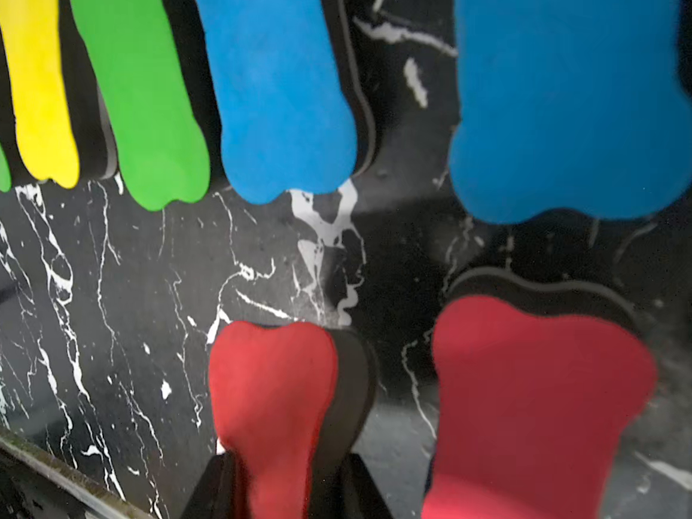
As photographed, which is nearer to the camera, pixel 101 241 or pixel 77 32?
pixel 77 32

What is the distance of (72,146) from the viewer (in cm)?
13.2

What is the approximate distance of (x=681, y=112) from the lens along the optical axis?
0.227 feet

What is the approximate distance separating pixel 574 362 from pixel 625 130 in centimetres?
4.1

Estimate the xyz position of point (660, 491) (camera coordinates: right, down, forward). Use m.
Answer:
(0.072, 0.050, 0.108)

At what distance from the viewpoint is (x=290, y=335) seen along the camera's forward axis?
0.092 m

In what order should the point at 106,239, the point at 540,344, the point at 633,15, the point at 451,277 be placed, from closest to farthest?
the point at 633,15 → the point at 540,344 → the point at 451,277 → the point at 106,239

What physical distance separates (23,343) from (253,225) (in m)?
0.211

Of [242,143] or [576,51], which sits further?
[242,143]

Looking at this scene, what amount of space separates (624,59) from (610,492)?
96mm

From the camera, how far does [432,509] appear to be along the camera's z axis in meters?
0.111

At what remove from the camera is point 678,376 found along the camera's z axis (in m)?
0.100

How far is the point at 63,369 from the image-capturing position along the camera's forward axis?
21.9cm

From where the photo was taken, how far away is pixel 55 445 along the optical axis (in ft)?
0.831

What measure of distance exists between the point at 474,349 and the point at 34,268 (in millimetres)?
228

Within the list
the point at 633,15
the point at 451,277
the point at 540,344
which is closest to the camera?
the point at 633,15

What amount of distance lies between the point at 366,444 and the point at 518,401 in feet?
0.206

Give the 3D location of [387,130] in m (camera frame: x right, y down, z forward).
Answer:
(0.010, -0.032, 0.106)

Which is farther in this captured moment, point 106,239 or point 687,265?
point 106,239

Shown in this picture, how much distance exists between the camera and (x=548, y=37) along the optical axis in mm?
72

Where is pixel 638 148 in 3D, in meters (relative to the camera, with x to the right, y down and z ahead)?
(0.047, -0.017, 0.073)

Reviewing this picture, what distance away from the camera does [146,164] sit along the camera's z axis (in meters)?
0.118

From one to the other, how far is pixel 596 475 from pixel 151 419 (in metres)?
0.183
